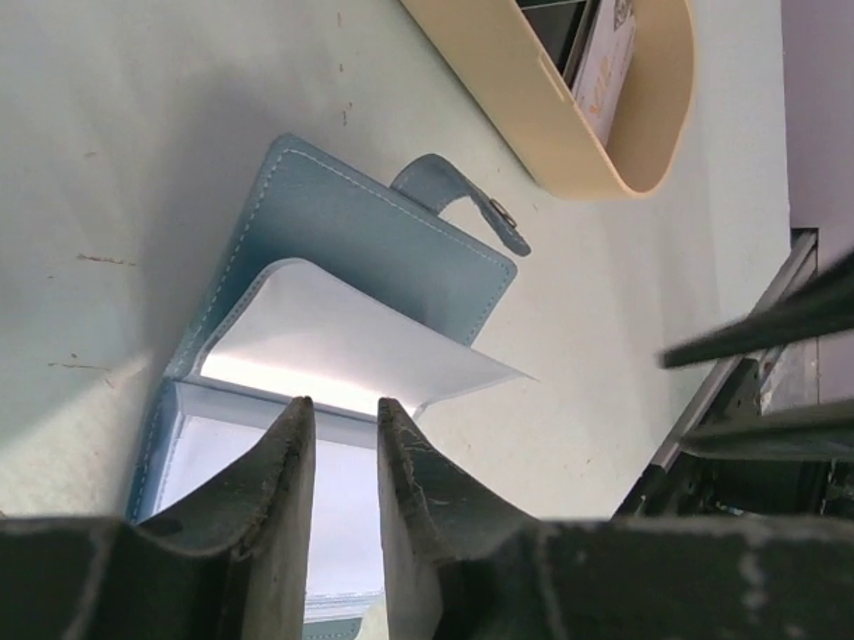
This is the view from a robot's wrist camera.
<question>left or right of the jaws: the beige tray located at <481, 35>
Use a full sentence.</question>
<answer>Horizontally, the beige tray located at <481, 35> is offset from the gripper to the right.</answer>
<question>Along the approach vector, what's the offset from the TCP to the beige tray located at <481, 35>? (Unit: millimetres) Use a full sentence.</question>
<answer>The gripper's remaining advance to be level with the beige tray located at <481, 35> is 128 millimetres.</answer>
